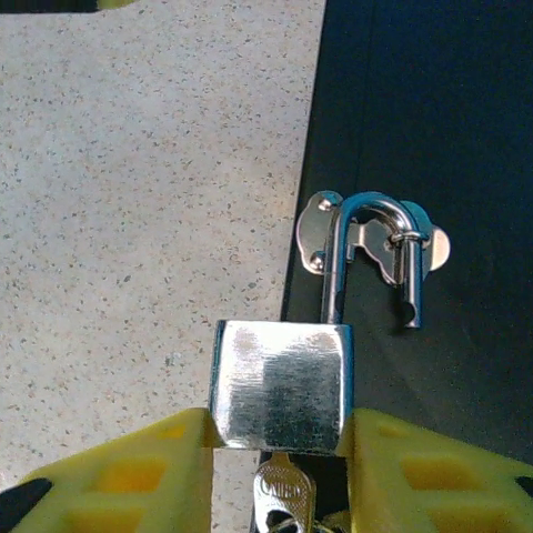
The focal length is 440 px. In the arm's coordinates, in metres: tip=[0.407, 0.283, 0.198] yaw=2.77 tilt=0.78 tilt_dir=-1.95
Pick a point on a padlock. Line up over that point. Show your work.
Padlock: pixel (283, 374)
Spot straight below the gripper: (280, 432)
Offset right in the image ≈ 0.001 m
Offset up in the image ≈ 0.011 m
Image right, in the arm's axes = (cos(yaw), sin(yaw)) = (cos(2.77), sin(2.77)) = (-0.932, 0.363)
Image up, in the arm's axes = (-sin(yaw), cos(yaw)) = (-0.363, -0.932)
Move = offset right × image right + offset up × image up = 0.001 × (-0.932, 0.363) + 0.011 × (-0.363, -0.932) = (-0.005, -0.010) m
Goal = tip + move = (0.407, 0.283) + (-0.005, -0.010) = (0.402, 0.273) m
Distance to move = √((-0.005)² + (-0.010)²) = 0.011 m
Lined up to begin with (within 0.02 m)? 0.011 < 0.02, so yes
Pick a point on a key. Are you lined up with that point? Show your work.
Key: pixel (283, 491)
Spot straight below the gripper: (280, 432)
Offset right in the image ≈ 0.001 m
Offset up in the image ≈ -0.013 m
Image right, in the arm's axes = (cos(yaw), sin(yaw)) = (cos(2.77), sin(2.77)) = (-0.932, 0.363)
Image up, in the arm's axes = (-sin(yaw), cos(yaw)) = (-0.363, -0.932)
Move = offset right × image right + offset up × image up = 0.001 × (-0.932, 0.363) + (-0.013) × (-0.363, -0.932) = (0.004, 0.012) m
Goal = tip + move = (0.407, 0.283) + (0.004, 0.012) = (0.411, 0.295) m
Distance to move = √(0.004² + 0.012²) = 0.013 m
Lined up (within 0.02 m)? 0.013 < 0.02, so yes
